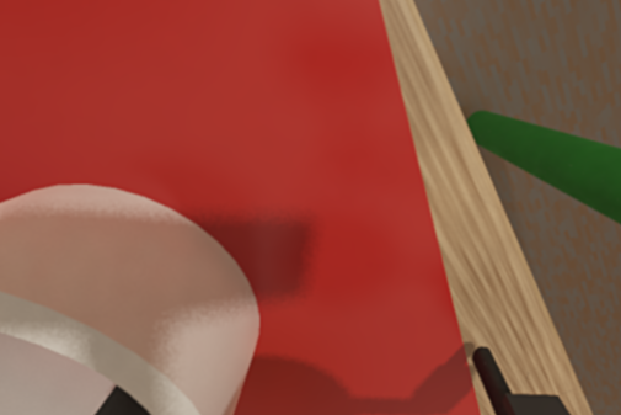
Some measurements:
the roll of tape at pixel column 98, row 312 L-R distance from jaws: 48mm to the left.
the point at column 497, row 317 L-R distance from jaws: 61mm to the right.
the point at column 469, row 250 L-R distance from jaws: 44mm to the right.
